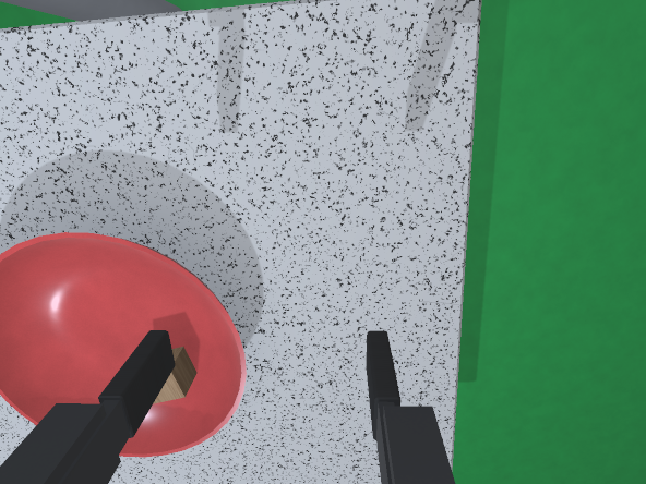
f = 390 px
1. how far is the block at (178, 377) from the bowl at (93, 324) in real life
No need to be exact.
It comes to 7 cm.
2. How far is the bowl at (93, 324) from me, looking through this camera? No need to be exact.
Looks like 27 cm.
3. Next: the point at (622, 200) or the block at (178, 377), which is closer to the camera?
The block at (178, 377) is nearer the lens.
4. What distance separates the point at (403, 276) from the camera? No need to be exact.
25 cm.
5. Does the point at (246, 257) or the point at (591, 386) sit farther from the camera?
The point at (591, 386) sits farther back.
6. What distance is the point at (367, 201) from the camera at? No need to be exact.
About 23 cm.
